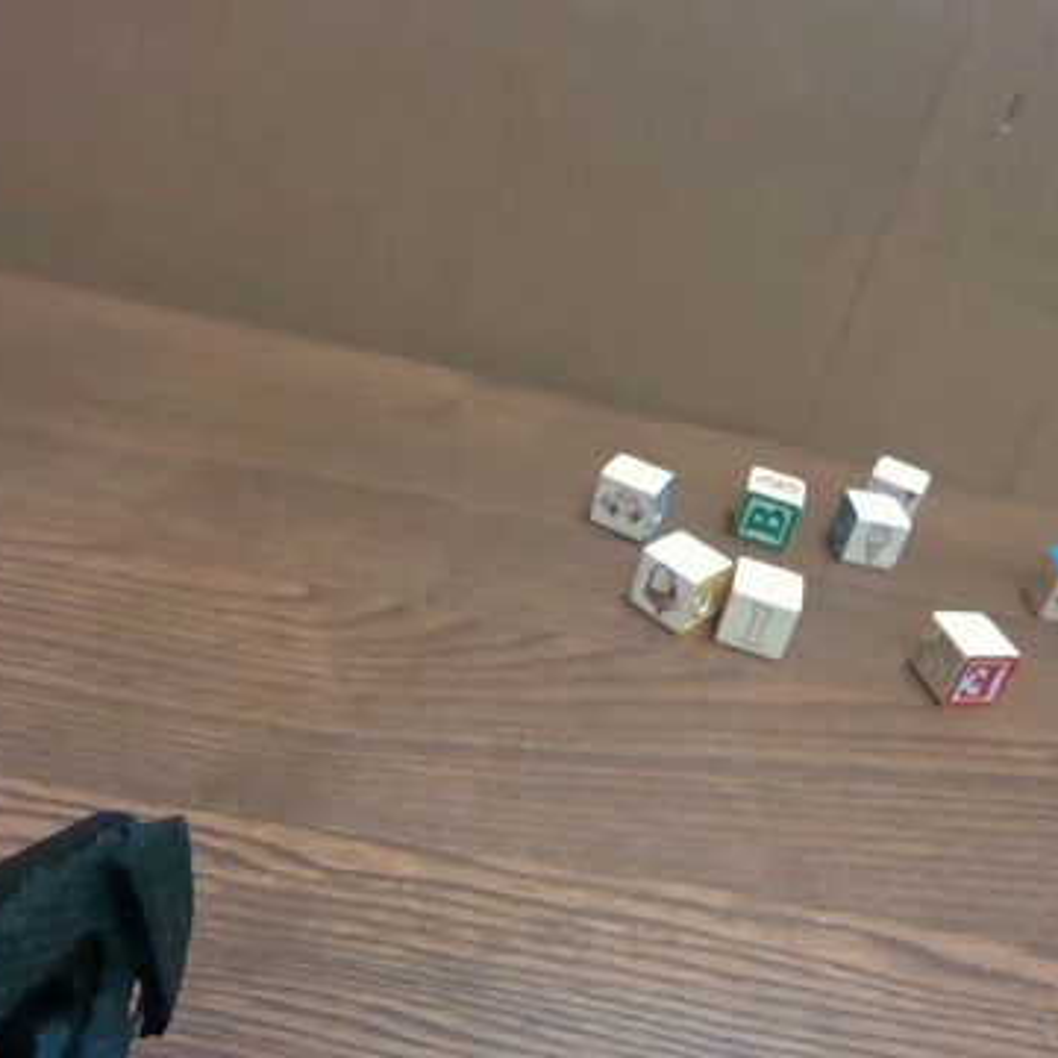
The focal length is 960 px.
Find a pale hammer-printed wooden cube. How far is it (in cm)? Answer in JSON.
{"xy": [683, 574], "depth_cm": 40.9}
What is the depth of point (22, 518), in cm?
38.1
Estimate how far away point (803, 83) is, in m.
0.529
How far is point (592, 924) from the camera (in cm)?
28.3
